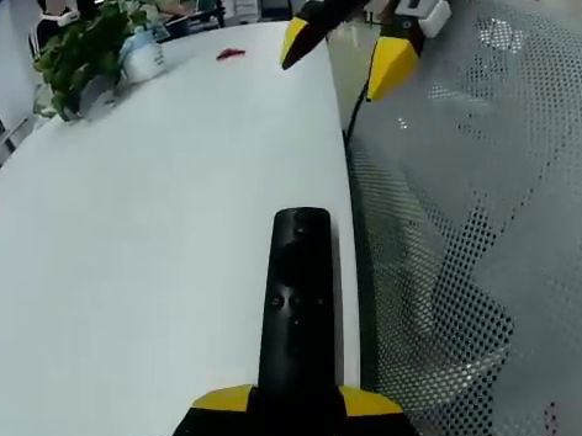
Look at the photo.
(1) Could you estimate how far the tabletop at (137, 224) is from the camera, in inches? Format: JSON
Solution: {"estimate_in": 7.7}
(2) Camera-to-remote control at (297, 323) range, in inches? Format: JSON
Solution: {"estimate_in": 4.8}
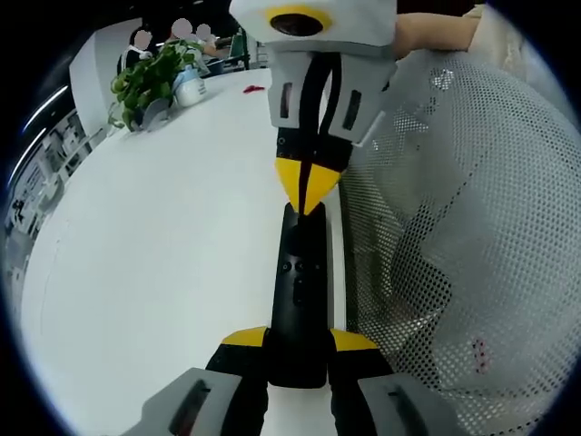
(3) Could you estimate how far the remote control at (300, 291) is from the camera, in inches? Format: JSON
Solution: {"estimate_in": 5.1}
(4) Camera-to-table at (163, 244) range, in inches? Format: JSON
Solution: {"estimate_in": 6.4}
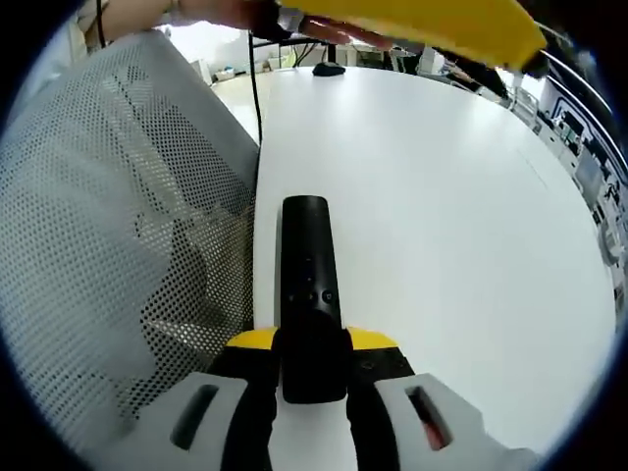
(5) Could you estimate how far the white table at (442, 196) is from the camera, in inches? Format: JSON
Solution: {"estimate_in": 7.5}
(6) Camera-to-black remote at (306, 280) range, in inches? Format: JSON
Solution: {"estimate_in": 5.1}
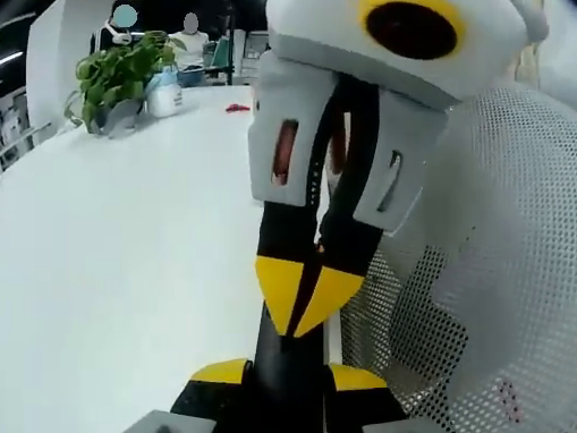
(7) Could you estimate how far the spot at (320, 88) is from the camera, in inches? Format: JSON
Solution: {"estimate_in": 3.5}
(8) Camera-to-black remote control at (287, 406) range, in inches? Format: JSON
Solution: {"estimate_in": 3.3}
